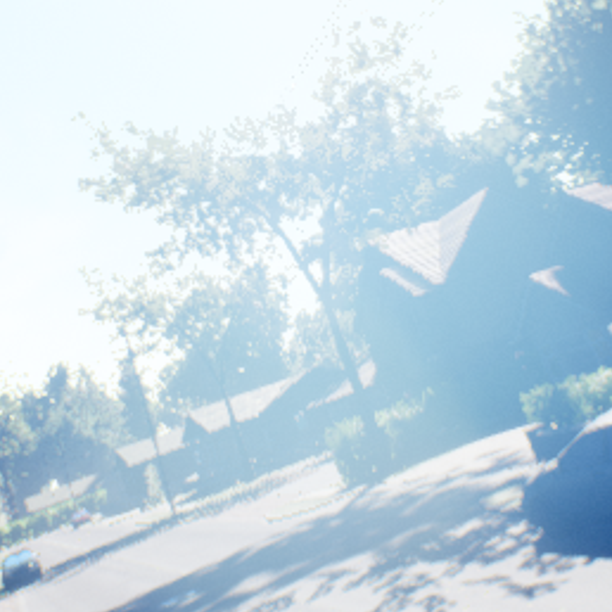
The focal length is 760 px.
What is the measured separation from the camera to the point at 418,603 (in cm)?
1310

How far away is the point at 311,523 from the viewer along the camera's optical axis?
2624 cm

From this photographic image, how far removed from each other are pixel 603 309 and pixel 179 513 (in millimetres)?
32885

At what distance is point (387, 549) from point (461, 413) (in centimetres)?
1890

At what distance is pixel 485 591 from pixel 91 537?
186ft

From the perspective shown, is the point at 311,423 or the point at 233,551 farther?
the point at 311,423

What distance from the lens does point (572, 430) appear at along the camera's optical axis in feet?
64.2

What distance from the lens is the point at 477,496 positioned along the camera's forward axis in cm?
1984

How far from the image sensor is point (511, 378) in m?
36.3

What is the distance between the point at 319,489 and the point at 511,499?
1794 cm

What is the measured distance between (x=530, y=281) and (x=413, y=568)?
1875 cm

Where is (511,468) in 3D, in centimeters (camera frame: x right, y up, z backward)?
(567, -423, -2251)

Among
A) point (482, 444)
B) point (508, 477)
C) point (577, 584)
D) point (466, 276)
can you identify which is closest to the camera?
point (577, 584)

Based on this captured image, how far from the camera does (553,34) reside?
14.4 metres

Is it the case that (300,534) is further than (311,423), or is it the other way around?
(311,423)

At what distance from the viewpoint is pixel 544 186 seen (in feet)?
248

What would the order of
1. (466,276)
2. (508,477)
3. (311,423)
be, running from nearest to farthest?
(508,477) < (466,276) < (311,423)

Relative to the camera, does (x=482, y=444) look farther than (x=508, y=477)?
Yes

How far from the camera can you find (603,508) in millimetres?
12751

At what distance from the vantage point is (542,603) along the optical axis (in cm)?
1102

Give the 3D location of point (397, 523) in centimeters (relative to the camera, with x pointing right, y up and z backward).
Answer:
(226, -516, -2052)

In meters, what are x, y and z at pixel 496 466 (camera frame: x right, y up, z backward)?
(5.60, -4.43, -23.89)

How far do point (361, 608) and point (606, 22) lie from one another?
11316 mm
